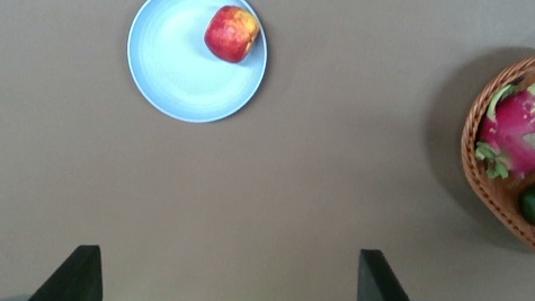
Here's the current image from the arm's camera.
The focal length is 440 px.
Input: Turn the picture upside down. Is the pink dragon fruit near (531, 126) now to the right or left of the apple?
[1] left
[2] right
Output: [1] left
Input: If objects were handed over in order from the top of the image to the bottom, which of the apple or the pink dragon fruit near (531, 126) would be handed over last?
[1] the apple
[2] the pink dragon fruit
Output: [2] the pink dragon fruit
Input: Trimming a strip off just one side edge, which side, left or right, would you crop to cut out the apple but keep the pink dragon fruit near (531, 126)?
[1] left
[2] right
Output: [1] left
